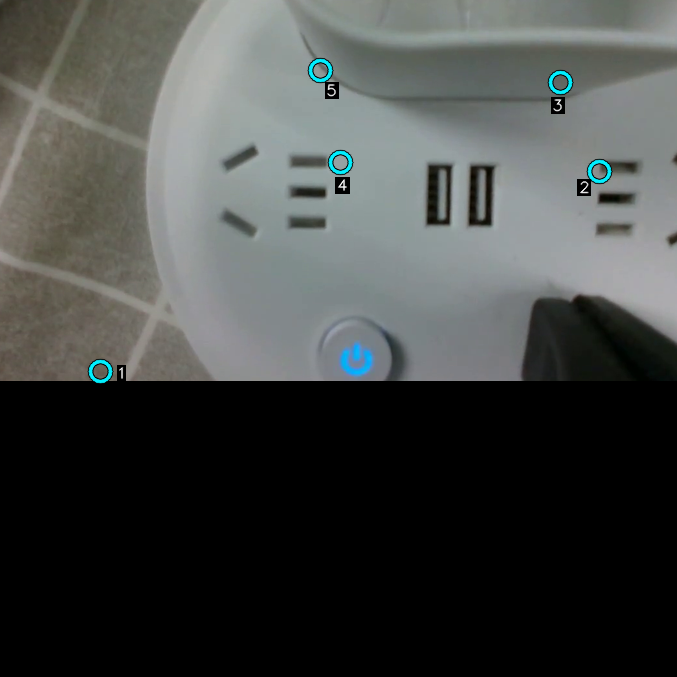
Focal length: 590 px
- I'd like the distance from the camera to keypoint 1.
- 156 mm
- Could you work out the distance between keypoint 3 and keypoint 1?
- 133 mm
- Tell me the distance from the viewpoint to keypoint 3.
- 100 mm
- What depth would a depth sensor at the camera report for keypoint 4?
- 120 mm
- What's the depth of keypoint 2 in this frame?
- 119 mm
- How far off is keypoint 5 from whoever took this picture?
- 117 mm
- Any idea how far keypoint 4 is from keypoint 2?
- 53 mm
